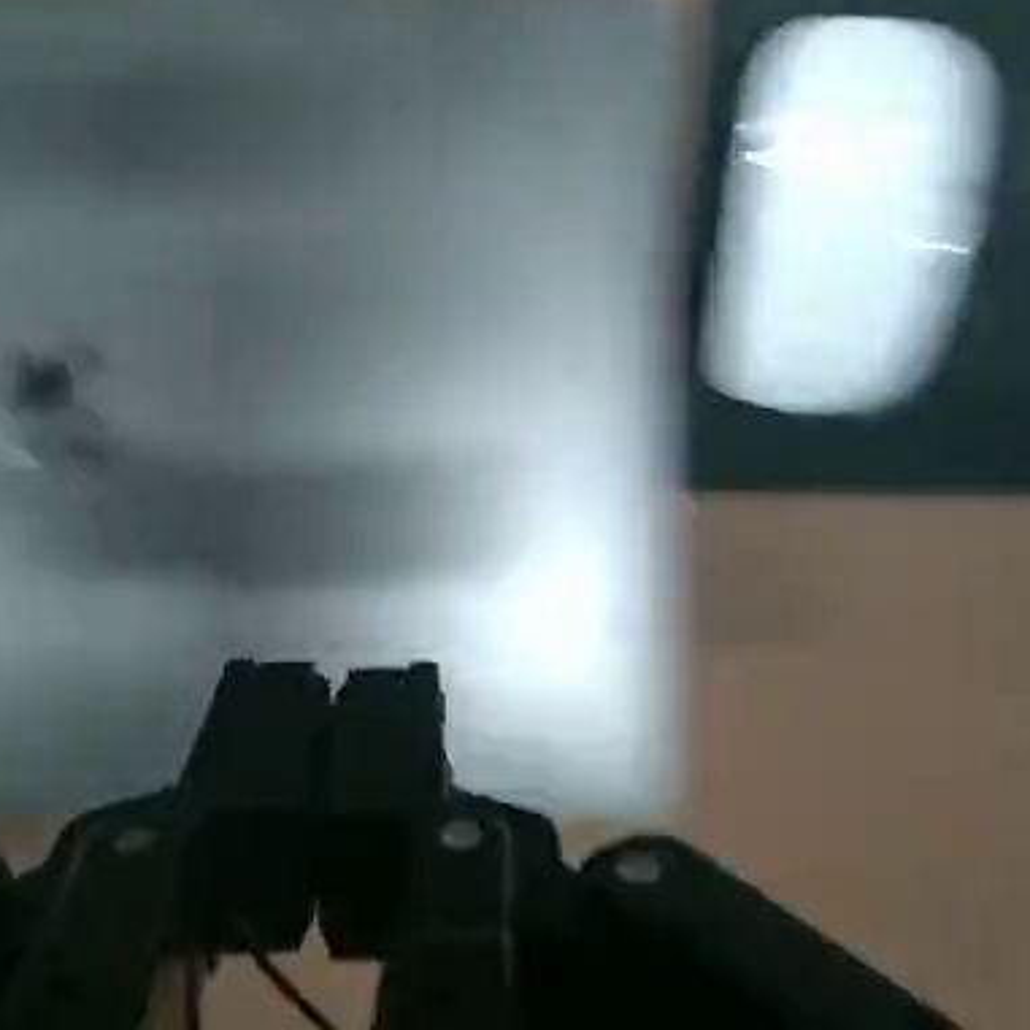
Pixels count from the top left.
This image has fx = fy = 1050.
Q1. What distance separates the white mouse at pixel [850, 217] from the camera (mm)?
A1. 295

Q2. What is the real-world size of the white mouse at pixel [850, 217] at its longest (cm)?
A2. 11.5

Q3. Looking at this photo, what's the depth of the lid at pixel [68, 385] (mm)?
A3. 263

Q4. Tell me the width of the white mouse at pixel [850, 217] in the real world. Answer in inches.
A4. 3.1

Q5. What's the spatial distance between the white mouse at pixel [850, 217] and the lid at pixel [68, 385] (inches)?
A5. 8.6

